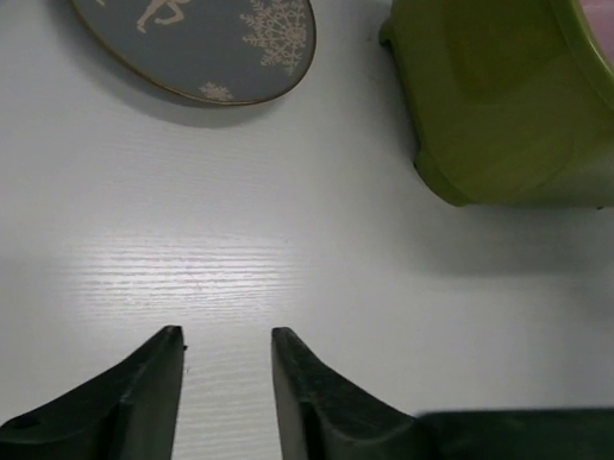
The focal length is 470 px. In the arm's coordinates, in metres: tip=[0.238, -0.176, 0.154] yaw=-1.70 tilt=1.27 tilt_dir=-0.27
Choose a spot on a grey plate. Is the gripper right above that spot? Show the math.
Grey plate: at (238, 49)
Going straight down, the gripper lands at: (136, 389)
Offset right in the picture ≈ 0.057 m
Offset up in the picture ≈ 0.269 m
Picture right, in the arm's axes = (cos(yaw), sin(yaw)) = (cos(-1.70), sin(-1.70)) = (-0.129, -0.992)
Picture up, in the arm's axes = (-sin(yaw), cos(yaw)) = (0.992, -0.129)
Move = offset right * picture right + offset up * picture up = 0.057 * (-0.129, -0.992) + 0.269 * (0.992, -0.129) = (0.259, -0.091) m
Target = tip + move = (0.238, -0.176) + (0.259, -0.091) = (0.497, -0.267) m
Length of the move = sqrt(0.259^2 + (-0.091)^2) = 0.275 m
Lined up (within 0.02 m)? 0.275 >= 0.02, so no
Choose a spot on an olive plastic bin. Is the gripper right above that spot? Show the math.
Olive plastic bin: at (511, 81)
Going straight down, the gripper lands at: (136, 389)
Offset right in the picture ≈ 0.228 m
Offset up in the picture ≈ 0.214 m
Picture right, in the arm's axes = (cos(yaw), sin(yaw)) = (cos(-1.70), sin(-1.70)) = (-0.129, -0.992)
Picture up, in the arm's axes = (-sin(yaw), cos(yaw)) = (0.992, -0.129)
Move = offset right * picture right + offset up * picture up = 0.228 * (-0.129, -0.992) + 0.214 * (0.992, -0.129) = (0.183, -0.254) m
Target = tip + move = (0.238, -0.176) + (0.183, -0.254) = (0.421, -0.430) m
Length of the move = sqrt(0.183^2 + (-0.254)^2) = 0.313 m
Lined up (within 0.02 m)? 0.313 >= 0.02, so no
